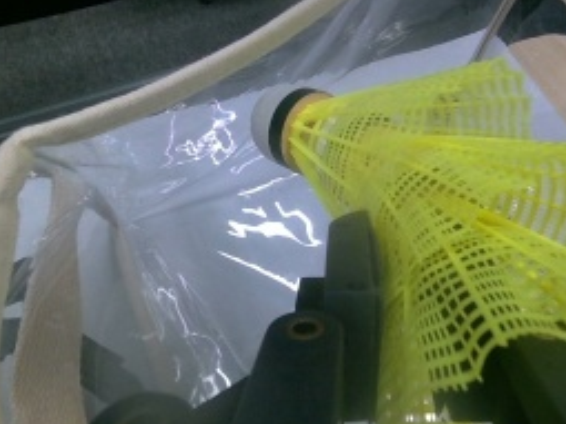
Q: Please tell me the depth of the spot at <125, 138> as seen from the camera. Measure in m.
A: 0.358 meters
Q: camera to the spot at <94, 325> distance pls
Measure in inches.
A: 11.5 inches
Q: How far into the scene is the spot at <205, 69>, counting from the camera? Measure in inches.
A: 5.0 inches
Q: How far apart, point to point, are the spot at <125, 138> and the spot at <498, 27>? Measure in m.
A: 0.255 meters
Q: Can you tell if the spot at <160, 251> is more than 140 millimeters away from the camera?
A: Yes
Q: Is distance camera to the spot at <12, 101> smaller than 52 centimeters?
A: No
